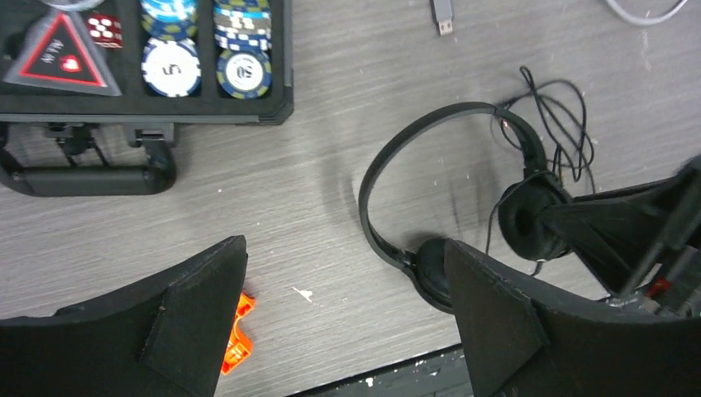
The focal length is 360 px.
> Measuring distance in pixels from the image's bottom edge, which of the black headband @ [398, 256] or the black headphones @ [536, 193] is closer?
The black headband
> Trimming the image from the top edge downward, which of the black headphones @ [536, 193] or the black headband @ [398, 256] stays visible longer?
The black headband
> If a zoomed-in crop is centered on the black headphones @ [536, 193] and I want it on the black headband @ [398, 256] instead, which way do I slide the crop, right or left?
Left
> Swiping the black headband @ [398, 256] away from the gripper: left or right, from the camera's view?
Right
